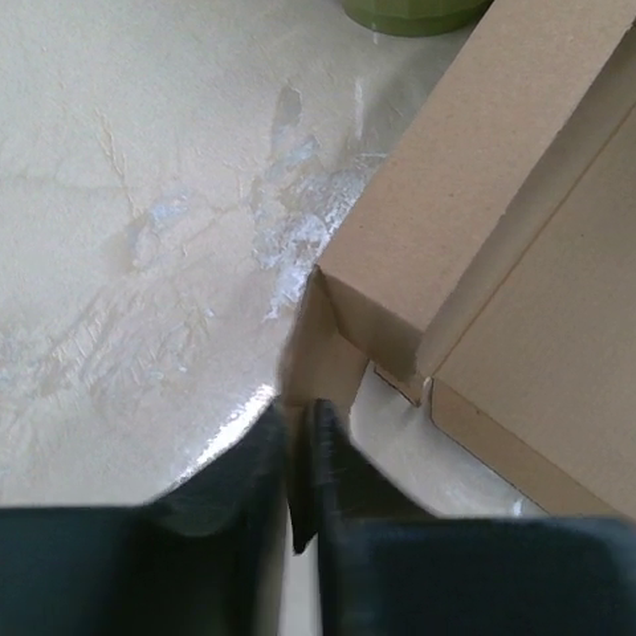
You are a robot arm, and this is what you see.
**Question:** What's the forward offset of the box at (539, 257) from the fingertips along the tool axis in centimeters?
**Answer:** approximately 10.4cm

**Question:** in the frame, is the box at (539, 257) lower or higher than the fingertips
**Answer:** higher

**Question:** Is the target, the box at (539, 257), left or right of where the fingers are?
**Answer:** right

